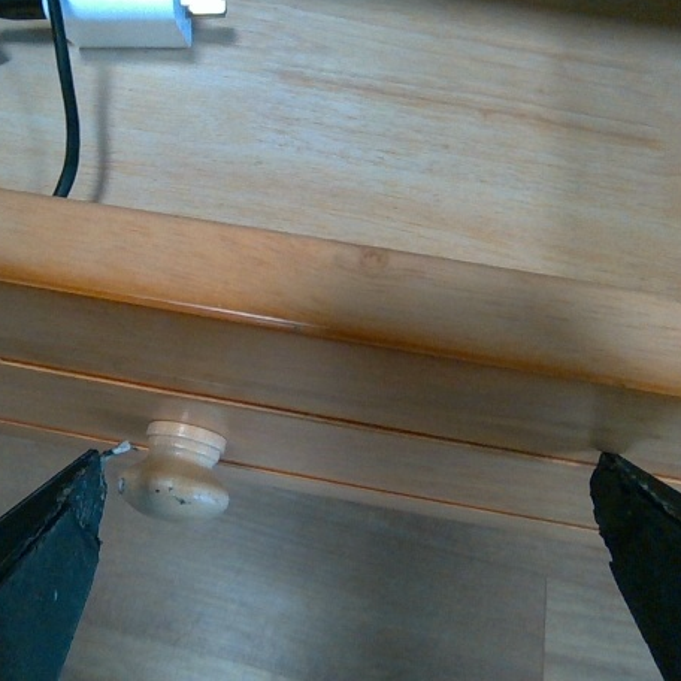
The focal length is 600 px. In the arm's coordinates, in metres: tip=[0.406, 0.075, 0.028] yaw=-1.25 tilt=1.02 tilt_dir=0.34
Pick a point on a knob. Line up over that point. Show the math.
Knob: at (173, 474)
Where the gripper would land: (306, 606)
Offset right in the image: about -0.029 m
Offset up in the image: about 0.000 m
Image right, in the arm's axes = (cos(yaw), sin(yaw)) = (cos(-1.25), sin(-1.25)) = (0.315, -0.949)
Image up, in the arm's axes = (-sin(yaw), cos(yaw)) = (0.949, 0.315)
Move = offset right * image right + offset up * image up = -0.029 * (0.315, -0.949) + 0.000 * (0.949, 0.315) = (-0.009, 0.028) m
Target = tip + move = (0.406, 0.075) + (-0.009, 0.028) = (0.397, 0.103) m
Distance to move = sqrt((-0.009)^2 + 0.028^2) = 0.029 m
Already lined up (within 0.02 m)? 0.029 >= 0.02, so no
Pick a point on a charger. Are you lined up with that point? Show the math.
Charger: at (118, 0)
Where the gripper would land: (306, 606)
Offset right in the image: about -0.066 m
Offset up in the image: about 0.156 m
Image right, in the arm's axes = (cos(yaw), sin(yaw)) = (cos(-1.25), sin(-1.25)) = (0.315, -0.949)
Image up, in the arm's axes = (-sin(yaw), cos(yaw)) = (0.949, 0.315)
Move = offset right * image right + offset up * image up = -0.066 * (0.315, -0.949) + 0.156 * (0.949, 0.315) = (0.127, 0.112) m
Target = tip + move = (0.406, 0.075) + (0.127, 0.112) = (0.533, 0.187) m
Distance to move = sqrt(0.127^2 + 0.112^2) = 0.169 m
Lined up (within 0.02 m)? 0.169 >= 0.02, so no
